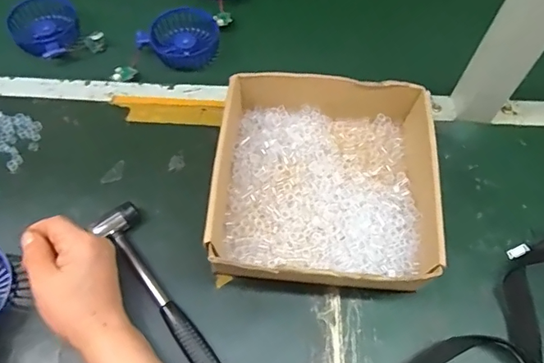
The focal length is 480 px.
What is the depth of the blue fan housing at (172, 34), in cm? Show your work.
Edge pixels: (135, 38), (219, 38)
Physical size ≈ 11.0 cm
Size in pixels = 219 - 135 = 84 px
Distance = focal length · physical size / size in pixels = 480 · 11.0 / 84 = 62.9 cm
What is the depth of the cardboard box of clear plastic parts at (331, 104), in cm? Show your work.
Edge pixels: (210, 181), (441, 181)
Physical size ≈ 23.5 cm
Size in pixels = 441 - 210 = 231 px
Distance = focal length · physical size / size in pixels = 480 · 23.5 / 231 = 48.8 cm
